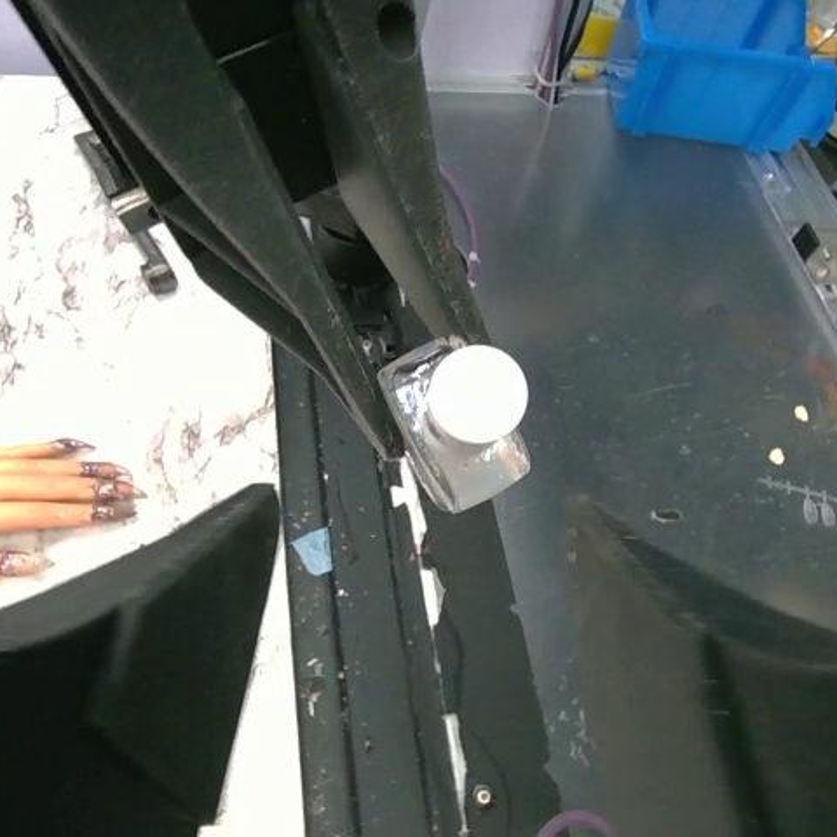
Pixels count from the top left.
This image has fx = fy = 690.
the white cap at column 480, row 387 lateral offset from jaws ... 1.2 centimeters to the right.
